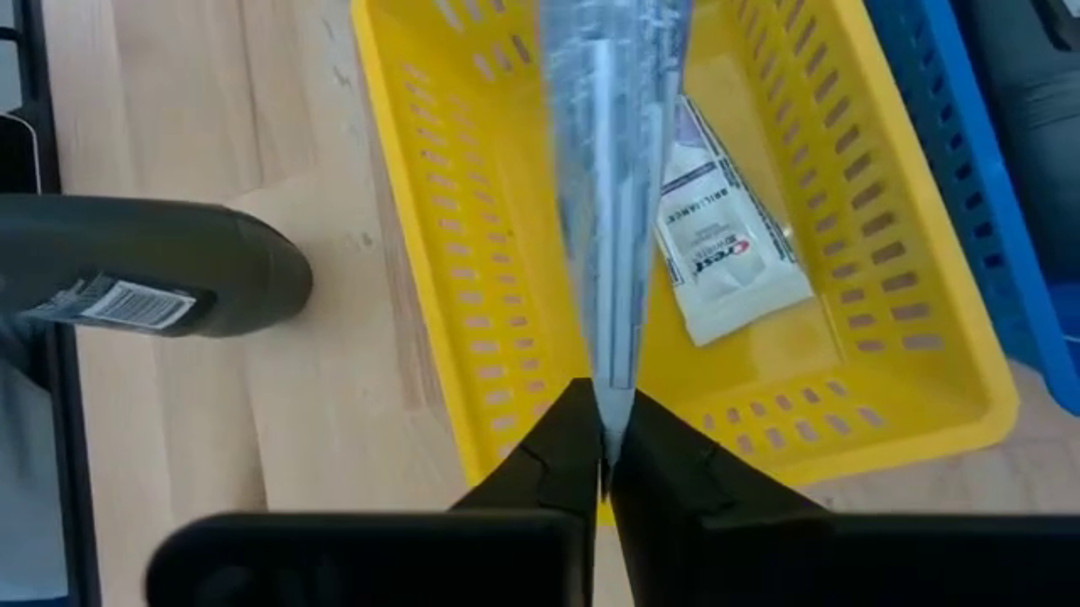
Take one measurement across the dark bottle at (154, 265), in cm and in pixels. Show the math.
Physical span ≈ 3.7 cm
Edges: (151, 332), (158, 201)
Apparent span = sqrt((158 - 151)^2 + (332 - 201)^2) = 131 px
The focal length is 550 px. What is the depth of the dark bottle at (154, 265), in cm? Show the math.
Depth = focal length * physical span / apparent span = 550 * 3.7 / 131 = 15.5 cm
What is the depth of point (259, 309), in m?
0.18
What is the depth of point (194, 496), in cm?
22.0
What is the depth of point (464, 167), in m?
0.17
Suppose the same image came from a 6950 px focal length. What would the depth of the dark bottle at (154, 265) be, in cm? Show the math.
Depth = focal length * physical span / apparent span = 6950 * 3.7 / 131 = 196.3 cm
